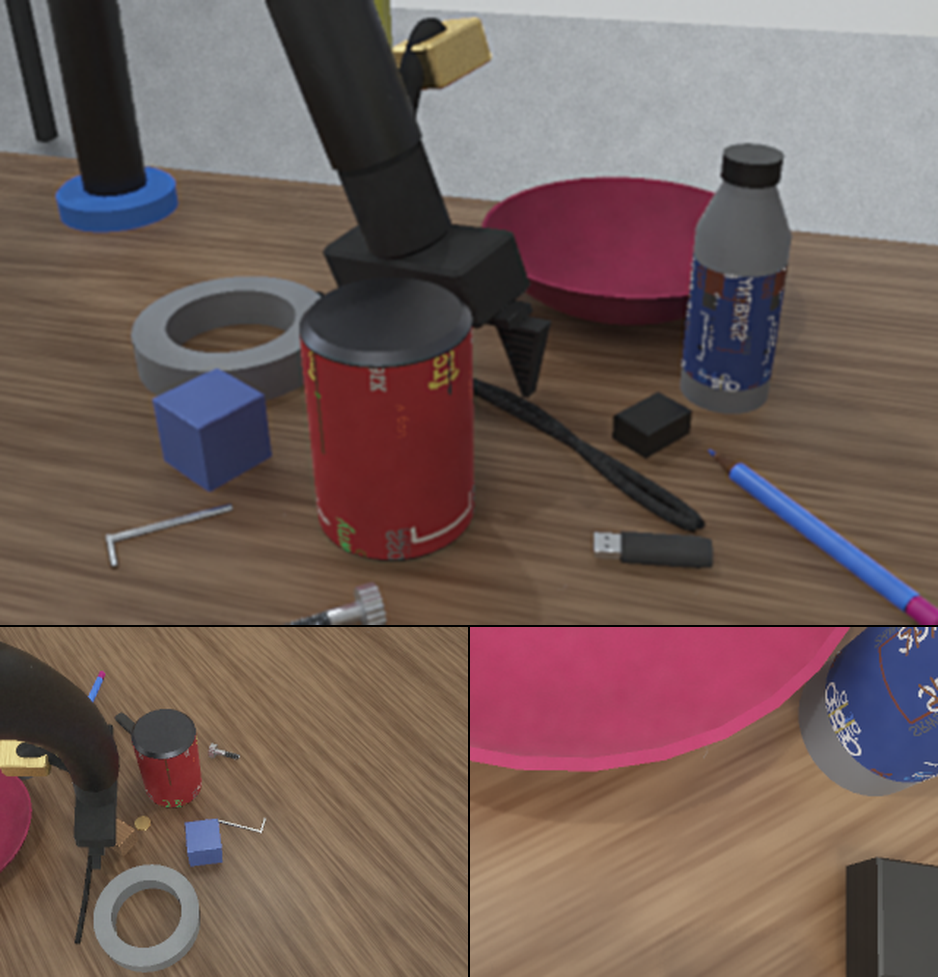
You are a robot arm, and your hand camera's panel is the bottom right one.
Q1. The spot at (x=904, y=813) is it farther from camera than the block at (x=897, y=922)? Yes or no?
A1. Yes

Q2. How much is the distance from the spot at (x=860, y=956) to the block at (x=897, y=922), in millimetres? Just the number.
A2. 14

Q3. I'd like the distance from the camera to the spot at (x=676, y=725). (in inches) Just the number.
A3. 6.2

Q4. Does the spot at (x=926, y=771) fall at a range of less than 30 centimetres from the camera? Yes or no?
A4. Yes

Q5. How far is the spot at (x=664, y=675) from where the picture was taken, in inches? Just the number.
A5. 7.2

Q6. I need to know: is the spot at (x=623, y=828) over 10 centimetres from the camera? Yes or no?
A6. Yes

